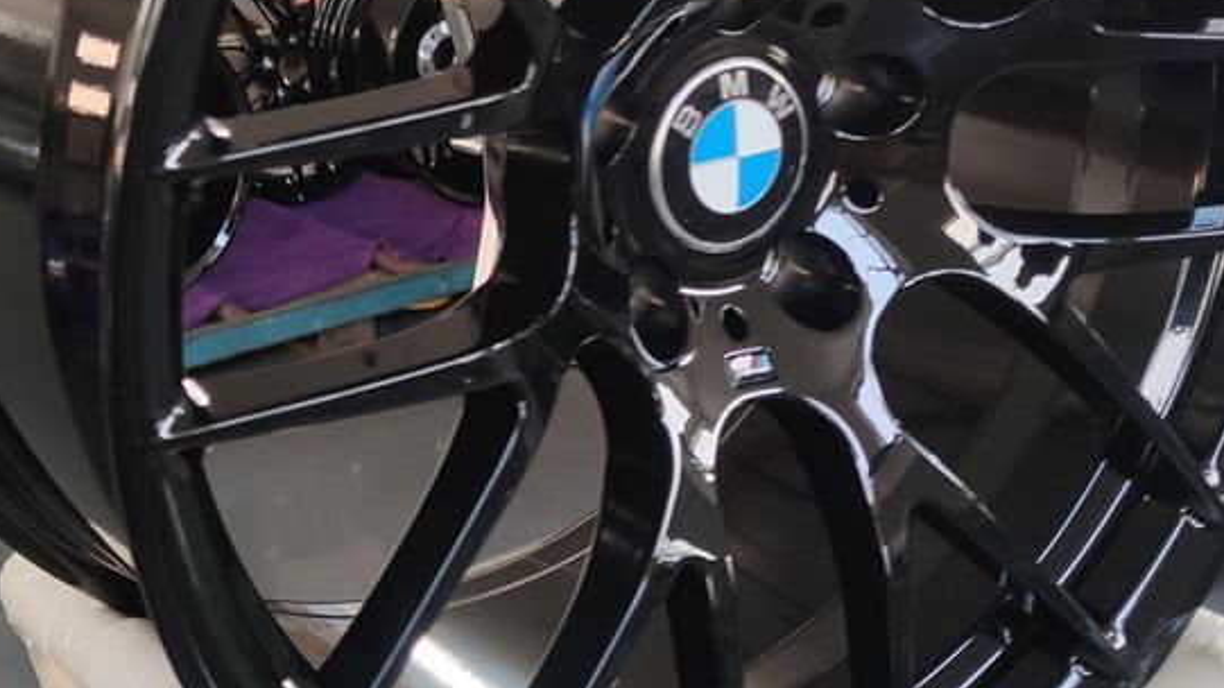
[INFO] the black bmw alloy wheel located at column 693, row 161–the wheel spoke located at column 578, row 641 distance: 7 inches
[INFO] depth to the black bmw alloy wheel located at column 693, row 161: 40 inches
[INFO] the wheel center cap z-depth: 40 inches
